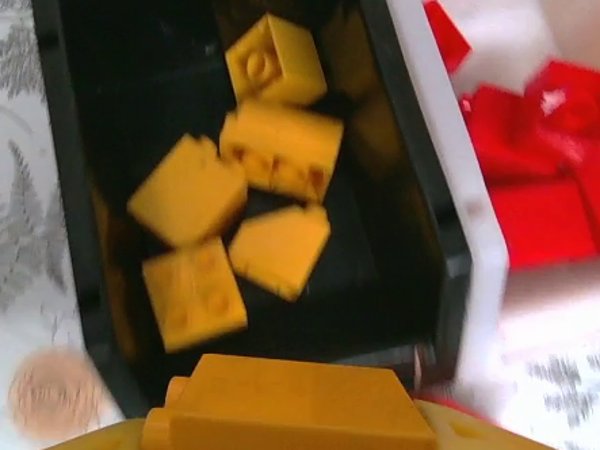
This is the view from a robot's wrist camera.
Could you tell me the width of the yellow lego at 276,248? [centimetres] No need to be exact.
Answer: about 3 centimetres
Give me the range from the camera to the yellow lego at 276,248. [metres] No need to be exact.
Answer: about 0.21 metres
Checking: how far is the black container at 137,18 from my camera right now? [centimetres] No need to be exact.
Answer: about 22 centimetres
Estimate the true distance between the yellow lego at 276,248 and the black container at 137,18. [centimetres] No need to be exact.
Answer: about 11 centimetres
